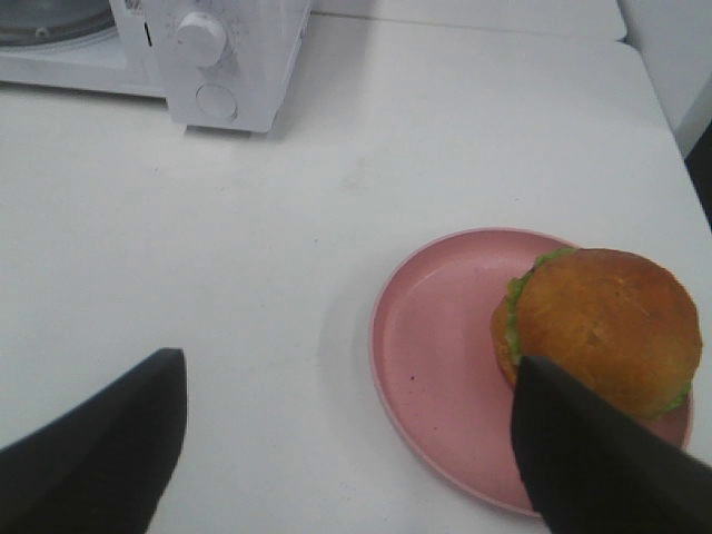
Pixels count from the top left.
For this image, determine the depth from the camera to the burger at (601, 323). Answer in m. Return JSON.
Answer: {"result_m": 0.301}
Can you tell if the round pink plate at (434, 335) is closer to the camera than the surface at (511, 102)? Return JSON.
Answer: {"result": true}
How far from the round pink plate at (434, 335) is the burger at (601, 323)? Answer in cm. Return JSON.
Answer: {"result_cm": 12.0}
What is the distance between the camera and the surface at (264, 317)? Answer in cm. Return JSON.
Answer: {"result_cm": 40.4}
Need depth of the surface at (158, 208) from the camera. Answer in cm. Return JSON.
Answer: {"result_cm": 46.9}
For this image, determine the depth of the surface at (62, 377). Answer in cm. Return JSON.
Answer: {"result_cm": 37.3}
